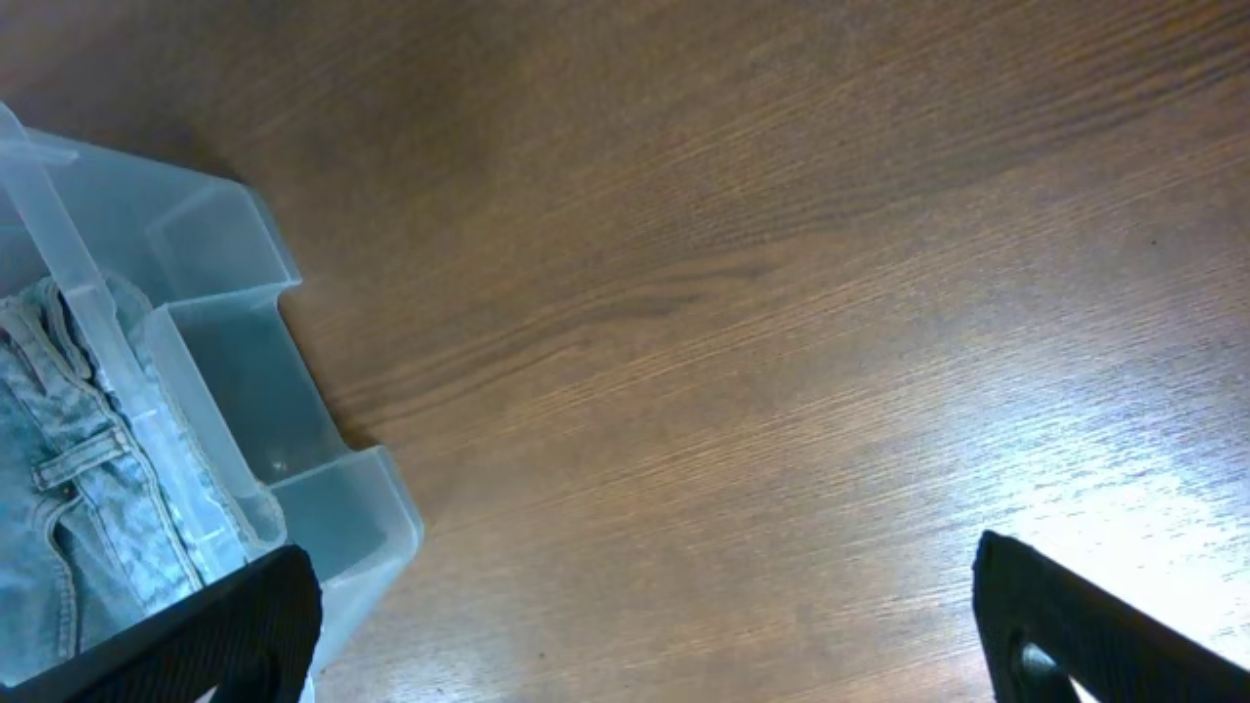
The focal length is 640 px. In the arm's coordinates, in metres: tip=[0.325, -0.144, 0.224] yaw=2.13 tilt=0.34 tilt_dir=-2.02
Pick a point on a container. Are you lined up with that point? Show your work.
Container: at (106, 211)
Where the gripper would land: (708, 353)
Offset right in the picture: about -0.284 m
Offset up in the picture: about 0.070 m
Picture right, in the arm's axes = (cos(yaw), sin(yaw)) = (cos(2.13), sin(2.13)) = (-0.531, 0.848)
Picture up, in the arm's axes = (-sin(yaw), cos(yaw)) = (-0.848, -0.531)
Move = offset right * picture right + offset up * picture up = -0.284 * (-0.531, 0.848) + 0.070 * (-0.848, -0.531) = (0.091, -0.278) m
New position = tip + move = (0.325, -0.144) + (0.091, -0.278) = (0.416, -0.422) m
Length of the move = sqrt(0.091^2 + (-0.278)^2) = 0.293 m
Lined up (within 0.02 m)? 0.293 >= 0.02, so no
